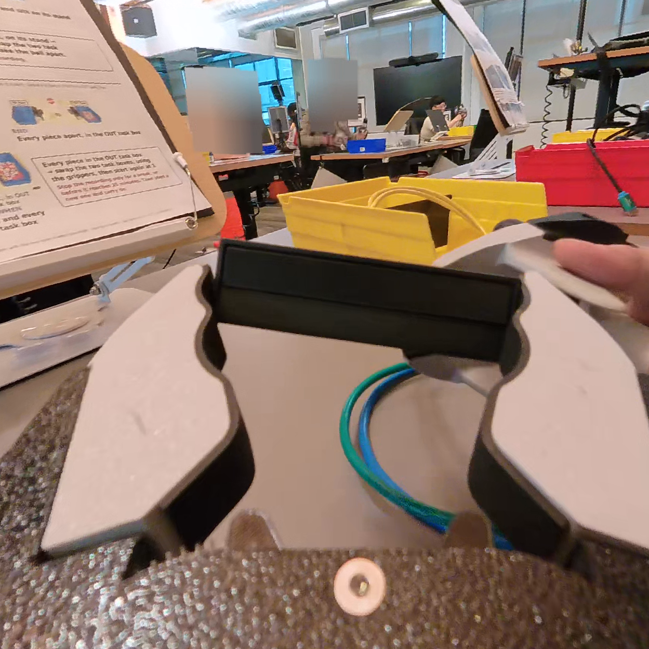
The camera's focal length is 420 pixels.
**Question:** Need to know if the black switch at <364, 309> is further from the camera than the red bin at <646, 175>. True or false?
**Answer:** False

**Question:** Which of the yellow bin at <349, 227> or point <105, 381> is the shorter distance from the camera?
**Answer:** point <105, 381>

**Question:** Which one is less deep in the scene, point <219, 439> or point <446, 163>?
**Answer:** point <219, 439>

